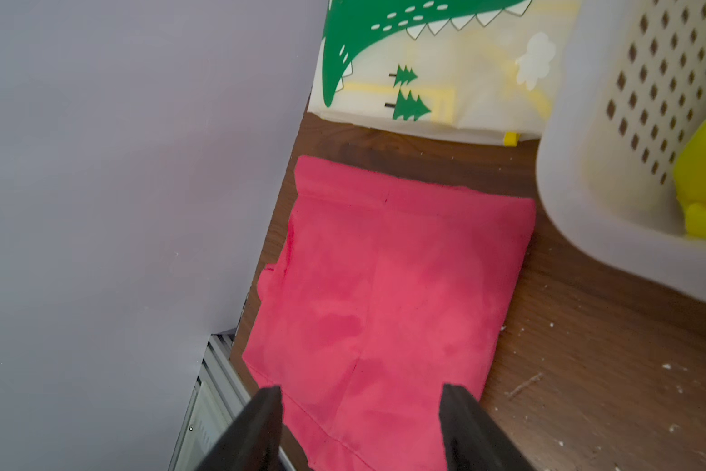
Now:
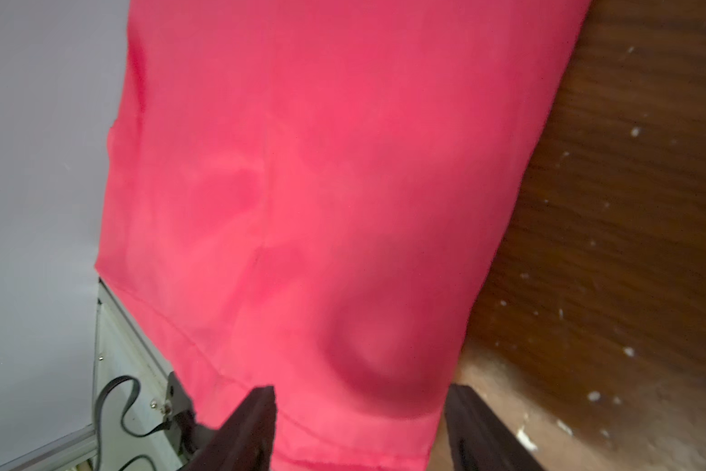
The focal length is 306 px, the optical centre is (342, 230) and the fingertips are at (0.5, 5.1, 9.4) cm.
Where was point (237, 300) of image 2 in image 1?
[341, 389]
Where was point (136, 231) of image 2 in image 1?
[274, 336]
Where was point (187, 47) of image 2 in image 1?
[328, 243]
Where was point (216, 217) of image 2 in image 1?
[336, 339]
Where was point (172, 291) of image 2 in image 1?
[294, 378]
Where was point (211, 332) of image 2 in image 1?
[321, 408]
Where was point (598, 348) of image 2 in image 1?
[541, 436]
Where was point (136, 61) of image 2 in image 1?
[291, 239]
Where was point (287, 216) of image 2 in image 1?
[379, 346]
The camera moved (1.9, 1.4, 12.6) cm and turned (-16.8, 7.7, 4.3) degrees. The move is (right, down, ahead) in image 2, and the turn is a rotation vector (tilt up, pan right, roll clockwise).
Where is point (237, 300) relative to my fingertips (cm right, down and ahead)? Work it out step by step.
Same point in image 1: (341, 389)
Lens distortion: small
Without the rotation = (341, 389) rotated by (16.8, -7.7, -4.3) degrees = (309, 289)
Disparity in x = 309 - 237 = 72 px
Pixels from centre = 309 - 342 = -33 px
Depth = (focal length * move right - pixels from centre * move ahead) / disparity = (306 * 1.9 - (-33) * 12.6) / 72 = (581.4 - (-415.8)) / 72 = 997.2 / 72 = 13.9 cm
Right of the camera ≈ -4.7 cm
Down from the camera ≈ 3.0 cm
From the fingertips = (right, down, depth) - fingertips = (-4.7, 3.0, 13.9) - (0.5, 5.1, 9.4) = (-5.2, -2.1, 4.5) cm
Is that point where the fingertips would close? no
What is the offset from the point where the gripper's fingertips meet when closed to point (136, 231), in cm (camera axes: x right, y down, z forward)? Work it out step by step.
Same point in image 1: (274, 336)
Lens distortion: small
Without the rotation = (274, 336) rotated by (16.8, -7.7, -4.3) degrees = (239, 250)
Disparity in x = 239 - 136 = 103 px
Pixels from centre = 239 - 342 = -103 px
Depth = (focal length * move right - pixels from centre * move ahead) / disparity = (306 * 1.9 - (-103) * 12.6) / 103 = (581.4 - (-1297.8)) / 103 = 1879.2 / 103 = 18.2 cm
Right of the camera = (x - centre x) * depth / focal length = (136 - 342) * 18.2 / 306 = -12.3 cm
Down from the camera = (y - centre y) * depth / focal length = (231 - 230) * 18.2 / 306 = 0.1 cm
From the fingertips = (right, down, depth) - fingertips = (-12.3, 0.1, 18.2) - (0.5, 5.1, 9.4) = (-12.8, -5.0, 8.8) cm
Is that point where the fingertips would close? no
